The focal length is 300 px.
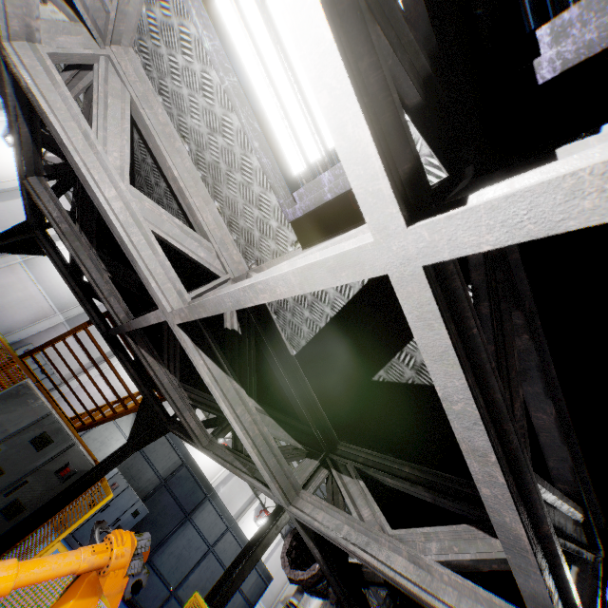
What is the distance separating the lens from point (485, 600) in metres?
1.60

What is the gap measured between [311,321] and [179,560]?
1583cm

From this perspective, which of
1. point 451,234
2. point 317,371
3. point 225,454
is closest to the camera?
point 451,234

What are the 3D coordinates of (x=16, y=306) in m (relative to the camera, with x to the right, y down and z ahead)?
(-16.73, 0.14, 17.70)

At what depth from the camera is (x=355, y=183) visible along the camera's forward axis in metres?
0.77

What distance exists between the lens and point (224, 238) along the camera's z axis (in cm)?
268

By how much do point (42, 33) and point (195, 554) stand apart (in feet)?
56.7

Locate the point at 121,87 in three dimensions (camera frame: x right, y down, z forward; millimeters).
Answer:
(-1383, -1634, 2299)

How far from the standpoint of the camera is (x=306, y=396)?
9.97 ft

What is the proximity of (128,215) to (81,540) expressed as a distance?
13.6 metres

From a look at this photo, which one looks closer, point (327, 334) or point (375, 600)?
point (327, 334)

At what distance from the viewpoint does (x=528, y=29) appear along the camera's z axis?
761 millimetres

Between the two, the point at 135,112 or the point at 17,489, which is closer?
the point at 135,112

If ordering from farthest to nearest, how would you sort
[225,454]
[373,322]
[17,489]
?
[17,489] → [225,454] → [373,322]

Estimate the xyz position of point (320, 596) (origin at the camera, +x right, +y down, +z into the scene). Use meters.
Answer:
(0.17, 2.97, 3.09)

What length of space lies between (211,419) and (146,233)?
12.1ft

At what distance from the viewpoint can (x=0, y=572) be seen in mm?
1896

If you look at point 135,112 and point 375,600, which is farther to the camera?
point 375,600

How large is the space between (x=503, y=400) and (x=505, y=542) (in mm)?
515

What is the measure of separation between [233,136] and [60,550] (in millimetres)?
5948

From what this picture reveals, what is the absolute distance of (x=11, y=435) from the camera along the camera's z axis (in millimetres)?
5047

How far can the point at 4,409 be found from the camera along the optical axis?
5008 millimetres

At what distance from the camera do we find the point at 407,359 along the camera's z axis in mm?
2035
